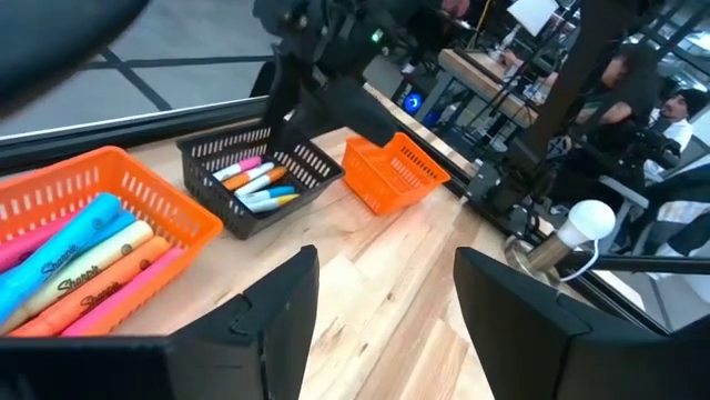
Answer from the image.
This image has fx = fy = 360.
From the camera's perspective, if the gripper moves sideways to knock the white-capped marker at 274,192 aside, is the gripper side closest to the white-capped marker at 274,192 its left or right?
left
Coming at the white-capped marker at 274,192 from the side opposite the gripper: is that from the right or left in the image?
left
